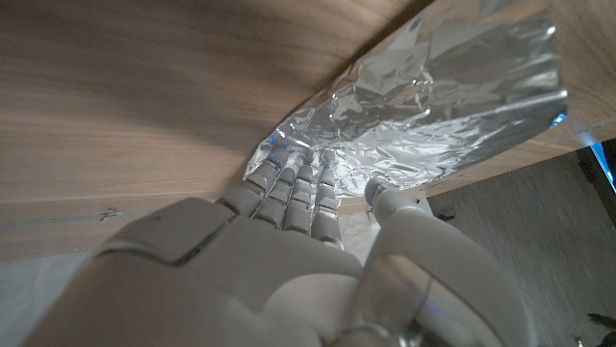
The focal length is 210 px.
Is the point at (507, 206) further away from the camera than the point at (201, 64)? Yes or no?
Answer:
yes
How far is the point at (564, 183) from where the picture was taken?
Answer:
141.8 centimeters
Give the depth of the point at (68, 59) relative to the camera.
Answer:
8.7 centimeters
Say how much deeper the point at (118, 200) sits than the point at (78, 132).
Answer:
10.0 centimeters
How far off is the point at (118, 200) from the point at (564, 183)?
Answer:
222.4 centimeters
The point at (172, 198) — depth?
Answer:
24.7 centimeters
